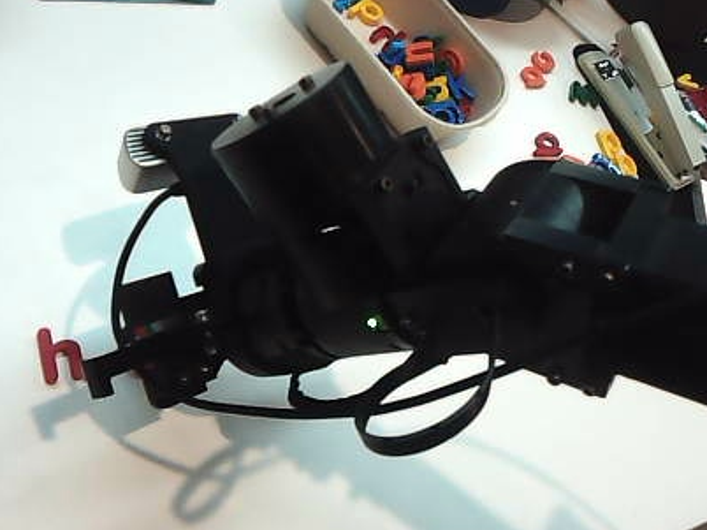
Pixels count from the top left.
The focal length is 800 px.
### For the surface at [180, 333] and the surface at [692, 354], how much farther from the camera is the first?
5.0in

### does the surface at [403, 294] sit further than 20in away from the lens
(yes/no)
no

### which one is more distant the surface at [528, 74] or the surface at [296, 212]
the surface at [528, 74]

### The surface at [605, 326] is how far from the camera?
9.6in

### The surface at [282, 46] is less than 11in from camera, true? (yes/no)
no

